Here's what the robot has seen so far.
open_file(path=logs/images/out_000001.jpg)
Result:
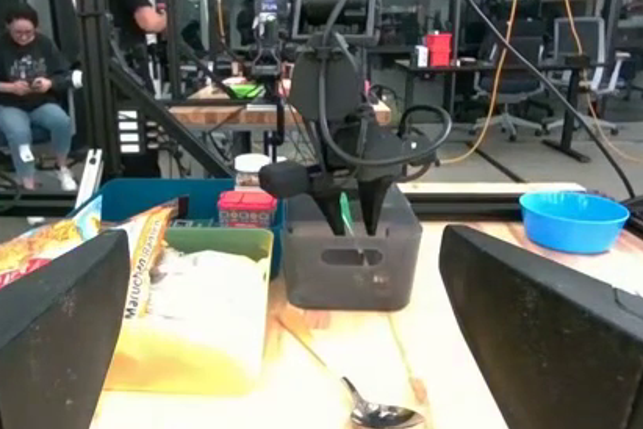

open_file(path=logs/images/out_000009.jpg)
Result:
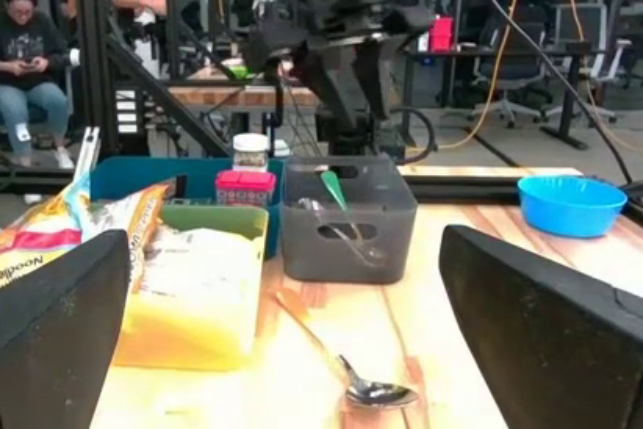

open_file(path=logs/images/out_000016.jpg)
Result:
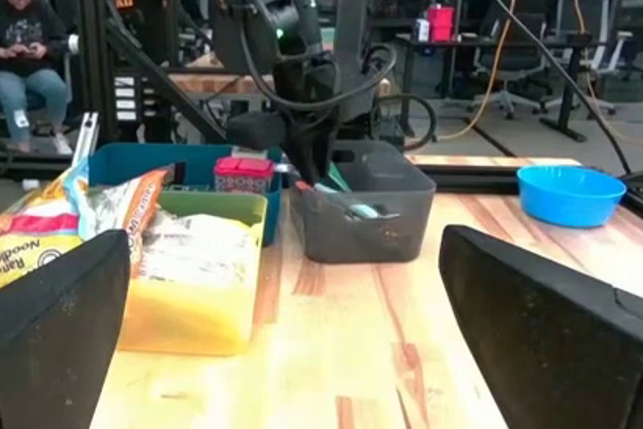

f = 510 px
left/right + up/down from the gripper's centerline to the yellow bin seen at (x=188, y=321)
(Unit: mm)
left 55, down 179
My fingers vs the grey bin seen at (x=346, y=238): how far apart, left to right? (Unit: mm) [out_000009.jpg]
right 82
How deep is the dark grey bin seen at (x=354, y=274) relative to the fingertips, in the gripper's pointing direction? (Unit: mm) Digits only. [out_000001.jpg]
331
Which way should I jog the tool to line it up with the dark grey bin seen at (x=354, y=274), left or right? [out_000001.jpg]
right
